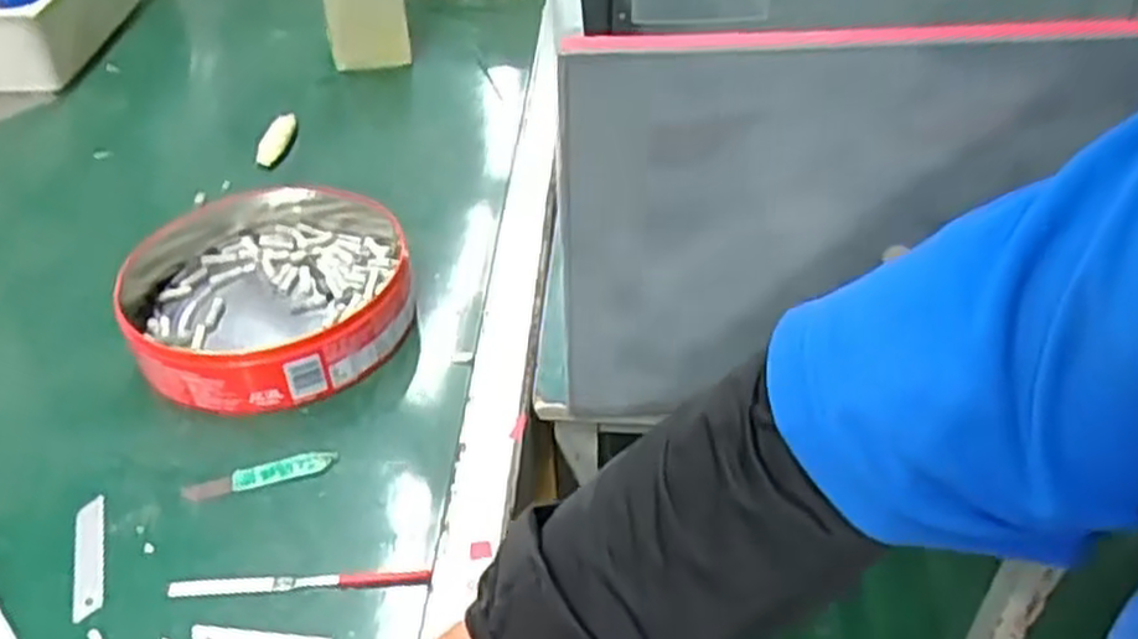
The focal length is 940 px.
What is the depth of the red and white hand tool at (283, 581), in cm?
64.2
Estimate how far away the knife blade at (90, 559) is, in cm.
66.3
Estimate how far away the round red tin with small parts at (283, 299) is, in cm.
84.8
